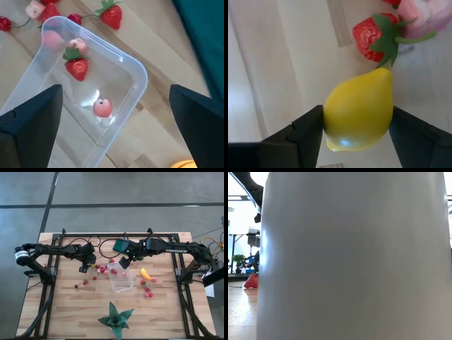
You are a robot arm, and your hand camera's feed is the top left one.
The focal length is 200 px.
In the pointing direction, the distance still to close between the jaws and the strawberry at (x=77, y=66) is 162 mm.
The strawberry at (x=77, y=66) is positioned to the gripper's left.
